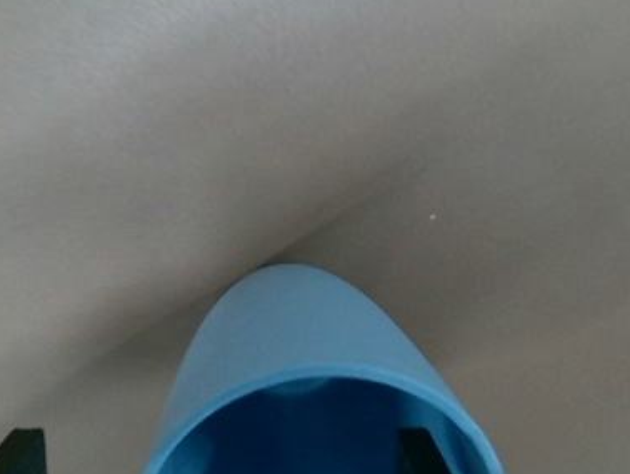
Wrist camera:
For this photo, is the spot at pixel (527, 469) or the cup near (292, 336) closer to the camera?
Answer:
The cup near (292, 336)
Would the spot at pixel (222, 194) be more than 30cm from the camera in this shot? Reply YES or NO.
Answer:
NO
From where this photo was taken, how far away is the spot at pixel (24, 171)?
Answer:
20.1cm
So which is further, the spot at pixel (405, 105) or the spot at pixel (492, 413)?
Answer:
The spot at pixel (492, 413)
